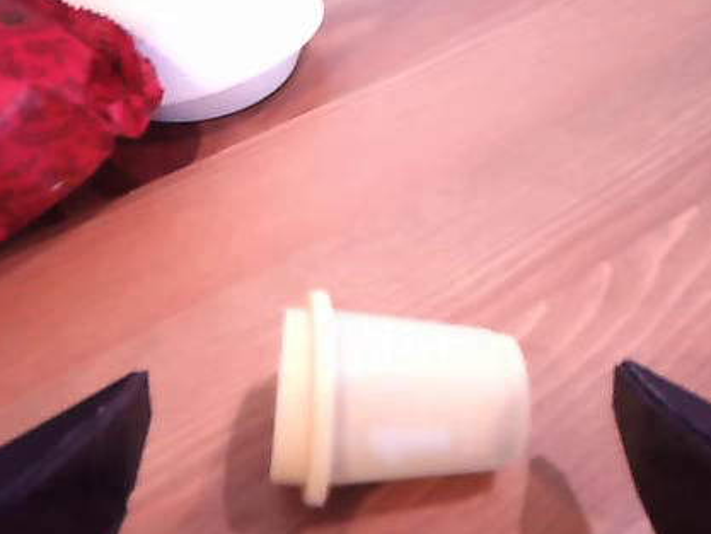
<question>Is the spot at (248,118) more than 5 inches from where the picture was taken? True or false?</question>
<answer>true</answer>
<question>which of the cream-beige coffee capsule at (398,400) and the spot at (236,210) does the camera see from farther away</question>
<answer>It would be the spot at (236,210).</answer>
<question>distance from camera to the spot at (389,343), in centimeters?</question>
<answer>It's roughly 13.4 centimeters from the lens.</answer>
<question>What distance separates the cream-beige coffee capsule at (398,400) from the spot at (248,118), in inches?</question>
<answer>Approximately 4.8 inches.</answer>
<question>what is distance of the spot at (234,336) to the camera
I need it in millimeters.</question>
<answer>Around 174 millimeters.</answer>
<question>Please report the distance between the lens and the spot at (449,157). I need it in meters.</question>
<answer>0.209 meters from the camera.</answer>
